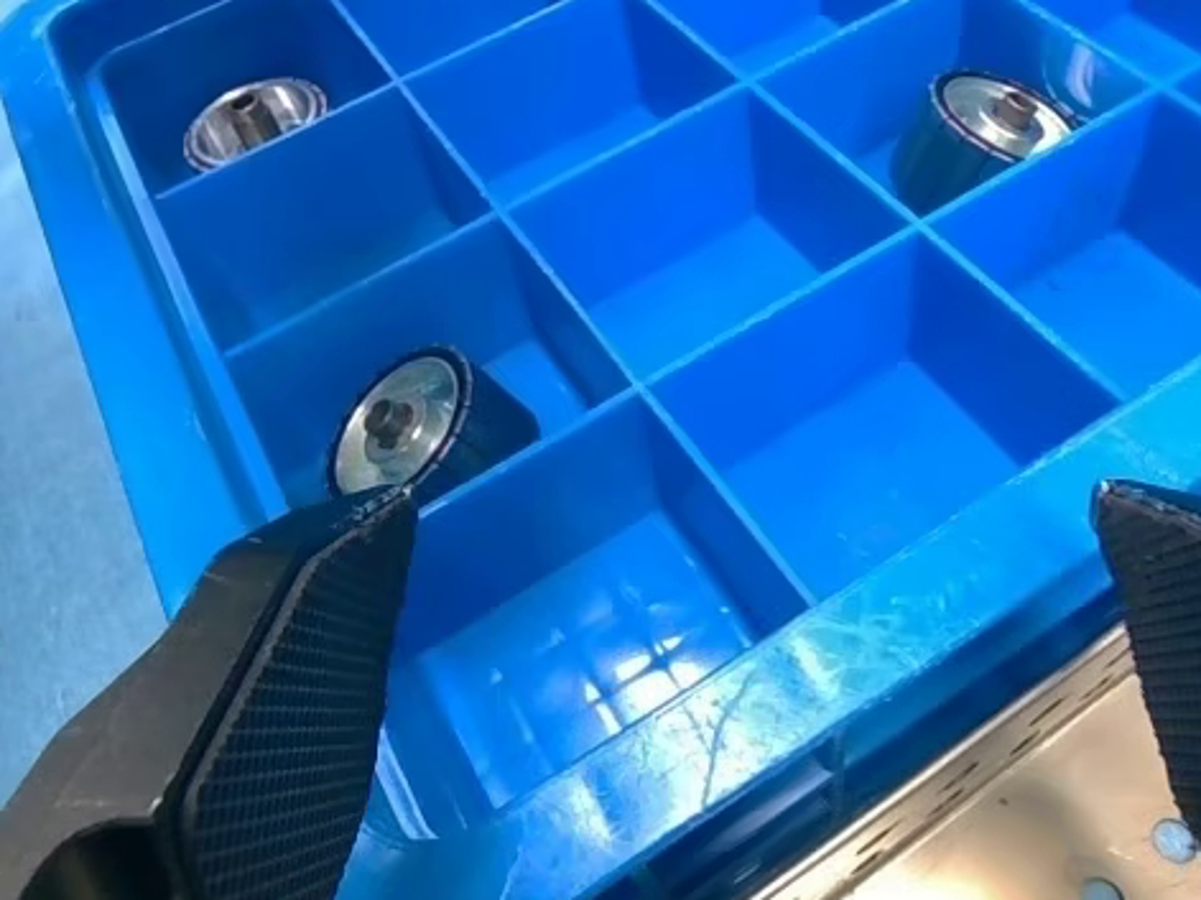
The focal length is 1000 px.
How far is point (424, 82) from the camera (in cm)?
22.1
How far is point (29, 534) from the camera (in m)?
0.216
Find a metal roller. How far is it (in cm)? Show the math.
Location: (434, 421)
Edges: (329, 479), (498, 384)
Apparent size = √((498 - 329)² + (479 - 384)²) = 194 px
True size ≈ 3.6 cm
Depth = focal length · true size / apparent size = 1000 · 3.6 / 194 = 18.6 cm
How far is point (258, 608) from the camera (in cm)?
7.2
